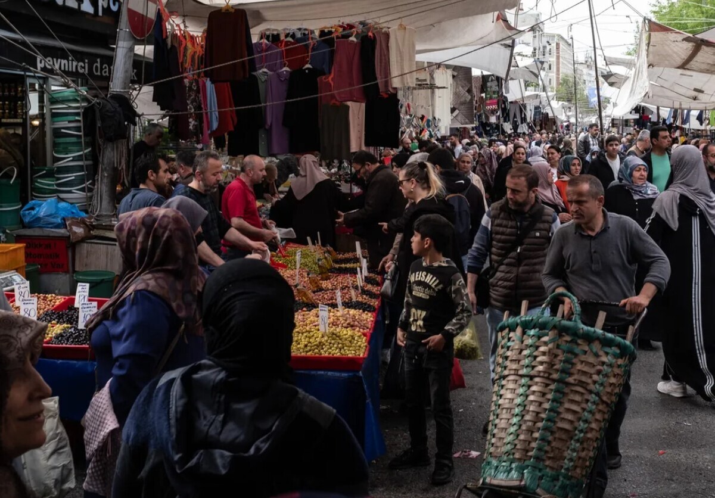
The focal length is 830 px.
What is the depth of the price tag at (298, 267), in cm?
757.8
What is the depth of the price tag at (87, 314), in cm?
556.6
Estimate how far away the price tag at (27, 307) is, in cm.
568.4
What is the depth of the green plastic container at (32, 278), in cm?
850.0
